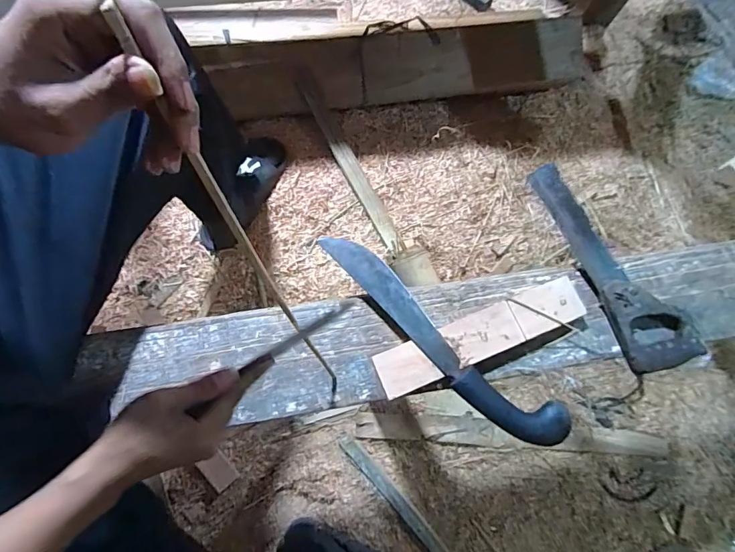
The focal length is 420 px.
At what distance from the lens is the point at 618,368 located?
1083 mm

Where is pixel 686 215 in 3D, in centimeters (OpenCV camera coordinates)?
(89.5, -17.0, 118.1)

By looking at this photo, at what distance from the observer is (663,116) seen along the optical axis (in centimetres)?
127.6

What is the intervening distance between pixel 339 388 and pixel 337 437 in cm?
54.7

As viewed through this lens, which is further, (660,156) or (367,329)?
(660,156)

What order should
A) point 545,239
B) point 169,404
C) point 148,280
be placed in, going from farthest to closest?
1. point 545,239
2. point 148,280
3. point 169,404

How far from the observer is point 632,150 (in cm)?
116.3

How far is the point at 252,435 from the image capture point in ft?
3.248

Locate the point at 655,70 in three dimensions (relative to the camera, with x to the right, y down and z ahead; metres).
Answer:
(0.908, -0.648, 1.326)

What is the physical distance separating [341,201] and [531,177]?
0.480 metres

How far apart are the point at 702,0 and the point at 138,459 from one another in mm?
987

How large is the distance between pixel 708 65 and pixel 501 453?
138.6 cm

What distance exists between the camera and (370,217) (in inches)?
37.26

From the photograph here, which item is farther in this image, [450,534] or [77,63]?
[450,534]

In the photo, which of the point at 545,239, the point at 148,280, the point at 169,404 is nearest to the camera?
the point at 169,404

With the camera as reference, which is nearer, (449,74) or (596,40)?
(449,74)

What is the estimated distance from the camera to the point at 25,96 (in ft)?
0.683

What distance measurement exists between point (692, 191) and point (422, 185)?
0.853 meters

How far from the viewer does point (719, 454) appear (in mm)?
1038

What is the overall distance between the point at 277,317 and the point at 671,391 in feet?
3.511

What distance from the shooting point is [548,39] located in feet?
3.361

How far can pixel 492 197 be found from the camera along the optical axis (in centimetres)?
100.4

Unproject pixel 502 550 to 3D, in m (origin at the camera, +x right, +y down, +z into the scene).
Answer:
(0.306, 0.624, 0.956)
